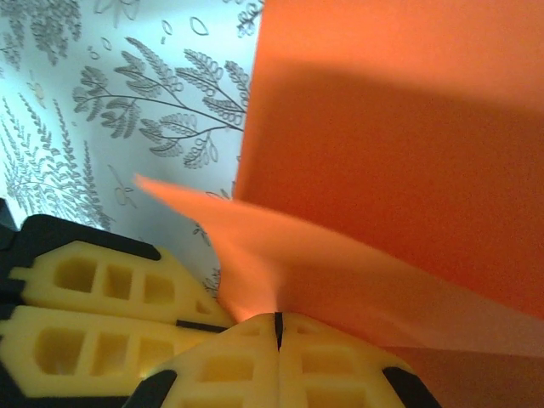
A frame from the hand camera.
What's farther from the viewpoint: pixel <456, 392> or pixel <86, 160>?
pixel <86, 160>
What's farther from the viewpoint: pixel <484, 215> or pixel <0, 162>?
pixel <0, 162>
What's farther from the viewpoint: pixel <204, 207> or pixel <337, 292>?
pixel <204, 207>
